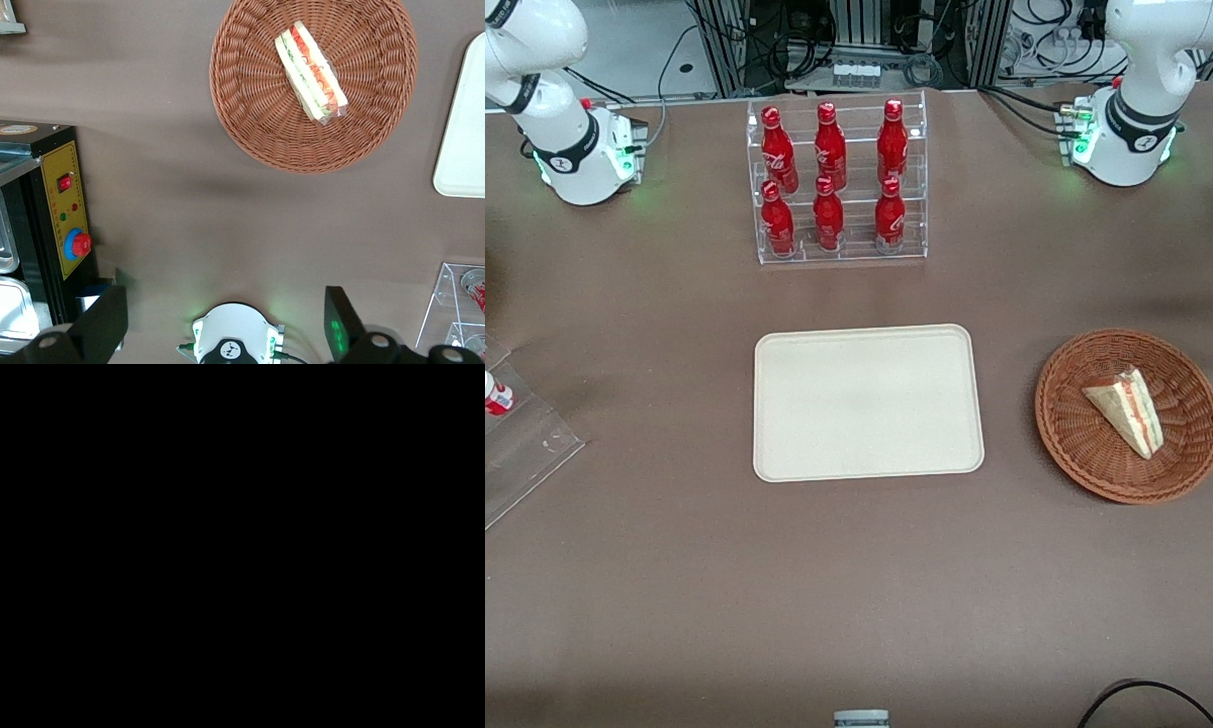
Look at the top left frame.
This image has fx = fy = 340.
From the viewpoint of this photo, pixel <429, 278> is 65 cm away.
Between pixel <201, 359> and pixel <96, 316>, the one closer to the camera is pixel <96, 316>.
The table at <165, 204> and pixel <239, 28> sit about 34 cm from each other.
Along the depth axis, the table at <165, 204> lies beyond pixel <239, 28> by 17 cm.
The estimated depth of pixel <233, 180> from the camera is 61 cm.
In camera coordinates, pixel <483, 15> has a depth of 47 cm.
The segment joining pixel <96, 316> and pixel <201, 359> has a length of 58 cm.
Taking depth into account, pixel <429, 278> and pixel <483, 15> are 47 cm apart.
